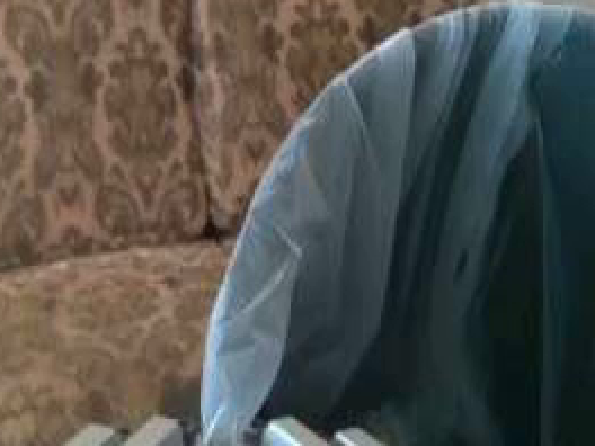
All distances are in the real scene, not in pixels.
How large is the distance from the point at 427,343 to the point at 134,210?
4.755 feet

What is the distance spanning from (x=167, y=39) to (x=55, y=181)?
0.362m

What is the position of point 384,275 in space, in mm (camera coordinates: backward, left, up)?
(-256, -28, -13)

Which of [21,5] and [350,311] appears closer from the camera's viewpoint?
[350,311]

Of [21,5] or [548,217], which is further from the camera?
[21,5]

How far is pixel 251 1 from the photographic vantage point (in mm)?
1716

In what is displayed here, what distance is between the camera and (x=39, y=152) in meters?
1.585

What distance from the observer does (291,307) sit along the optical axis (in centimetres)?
24.0

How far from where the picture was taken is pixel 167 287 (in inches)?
56.47

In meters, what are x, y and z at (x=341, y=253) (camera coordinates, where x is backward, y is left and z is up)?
(-0.247, -0.013, -0.007)

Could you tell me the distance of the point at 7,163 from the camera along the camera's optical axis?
1.567 metres

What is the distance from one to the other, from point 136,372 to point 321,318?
0.981 m

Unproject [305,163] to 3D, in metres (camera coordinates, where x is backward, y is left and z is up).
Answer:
(-0.236, -0.001, 0.015)

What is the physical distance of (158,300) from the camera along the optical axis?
138.8 centimetres

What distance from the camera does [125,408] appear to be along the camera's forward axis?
111.7 centimetres

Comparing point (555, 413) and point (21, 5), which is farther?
point (21, 5)

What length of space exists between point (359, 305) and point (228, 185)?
58.49 inches

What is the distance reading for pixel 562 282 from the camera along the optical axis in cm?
26.7

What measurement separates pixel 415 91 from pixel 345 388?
3.08 inches

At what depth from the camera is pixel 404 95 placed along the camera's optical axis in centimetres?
24.7

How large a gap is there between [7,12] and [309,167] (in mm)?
1515
